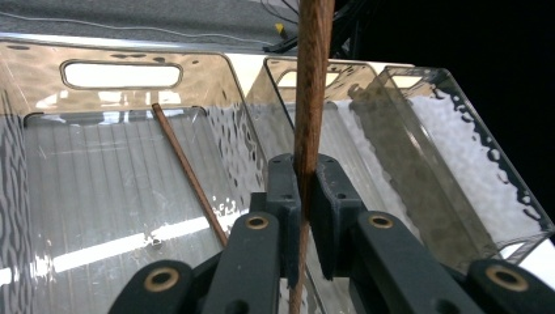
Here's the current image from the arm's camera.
straight-line distance the thin brown wooden chopstick @ (308,111) to pixel (177,249): 189 mm
straight-line distance pixel (464,185) to pixel (136,30): 1331 mm
straight-line distance pixel (310,283) to pixel (72,77): 228 mm
straight-line distance pixel (436,172) to pixel (92,160): 343 mm
estimated depth of the thin brown wooden chopstick @ (308,111): 85 mm
shallower of pixel (310,283) and pixel (136,30): pixel (310,283)
pixel (92,160) camera depth: 232 mm
